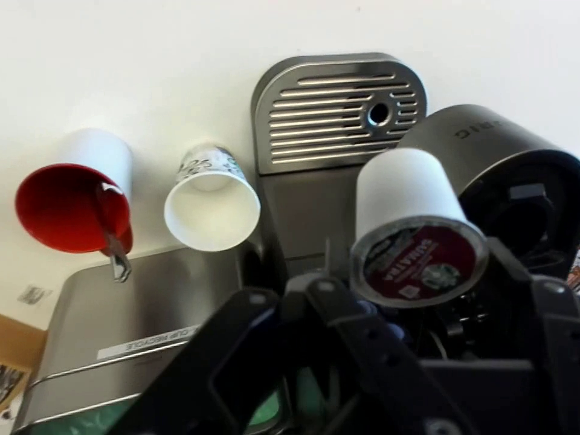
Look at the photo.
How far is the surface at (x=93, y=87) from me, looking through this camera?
46.6 cm.
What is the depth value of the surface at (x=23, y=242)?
53.6 cm.
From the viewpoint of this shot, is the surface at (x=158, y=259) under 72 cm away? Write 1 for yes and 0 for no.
1
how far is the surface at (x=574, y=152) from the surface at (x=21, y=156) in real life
70.5 cm.
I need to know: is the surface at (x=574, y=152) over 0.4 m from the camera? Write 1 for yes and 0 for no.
1
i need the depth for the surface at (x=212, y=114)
49.9 cm.
